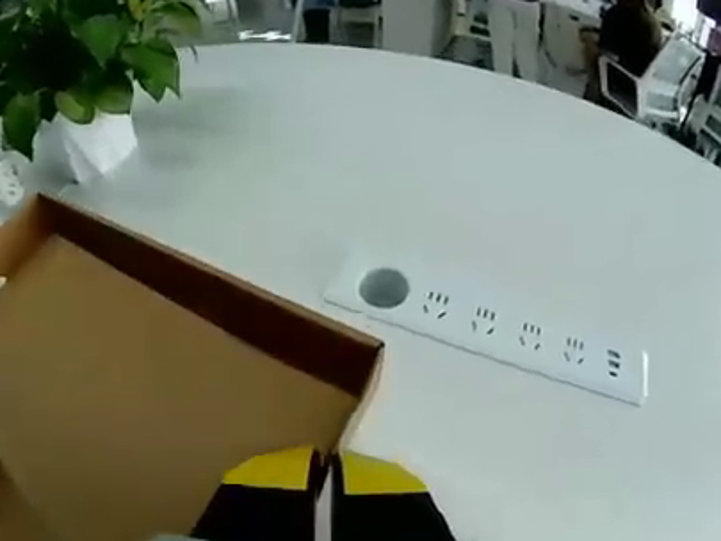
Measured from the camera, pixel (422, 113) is 52 centimetres away.
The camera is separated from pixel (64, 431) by 14 centimetres.
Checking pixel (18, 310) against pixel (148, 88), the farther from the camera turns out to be pixel (148, 88).
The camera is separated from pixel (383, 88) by 58 centimetres.
